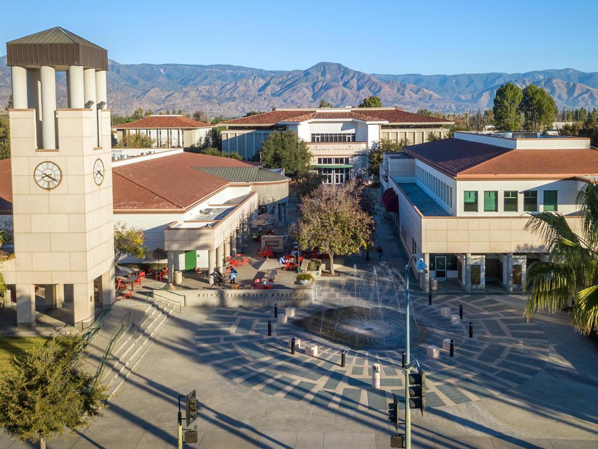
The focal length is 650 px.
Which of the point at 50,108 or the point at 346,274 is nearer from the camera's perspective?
the point at 50,108

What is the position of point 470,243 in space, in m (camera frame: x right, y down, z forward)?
(10.83, 1.17, 40.76)

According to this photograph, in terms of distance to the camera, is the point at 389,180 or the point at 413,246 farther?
the point at 389,180

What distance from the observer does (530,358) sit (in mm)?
29234

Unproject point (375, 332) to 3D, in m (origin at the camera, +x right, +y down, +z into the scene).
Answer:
(3.99, 5.64, 33.77)

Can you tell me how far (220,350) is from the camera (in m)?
31.2

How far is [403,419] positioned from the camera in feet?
74.8

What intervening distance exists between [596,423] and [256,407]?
12.2m

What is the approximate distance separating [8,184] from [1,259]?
2007 centimetres

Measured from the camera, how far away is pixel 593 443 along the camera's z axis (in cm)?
2094

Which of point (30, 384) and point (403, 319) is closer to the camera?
point (30, 384)

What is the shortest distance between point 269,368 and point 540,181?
2343 centimetres

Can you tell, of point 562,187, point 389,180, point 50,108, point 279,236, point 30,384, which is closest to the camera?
point 30,384

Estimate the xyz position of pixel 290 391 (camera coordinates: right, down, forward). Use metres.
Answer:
(-0.34, 6.67, 26.05)

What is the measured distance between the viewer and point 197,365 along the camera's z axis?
29.2m

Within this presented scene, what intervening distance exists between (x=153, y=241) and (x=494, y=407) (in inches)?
1076

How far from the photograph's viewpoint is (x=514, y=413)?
23.5 metres

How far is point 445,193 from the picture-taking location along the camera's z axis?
48017mm

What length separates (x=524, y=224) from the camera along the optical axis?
130 ft

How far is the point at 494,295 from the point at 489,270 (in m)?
3.87

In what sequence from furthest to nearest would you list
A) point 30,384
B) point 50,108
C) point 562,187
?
point 562,187
point 50,108
point 30,384

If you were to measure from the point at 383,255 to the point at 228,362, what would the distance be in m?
26.2

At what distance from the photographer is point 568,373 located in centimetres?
2732
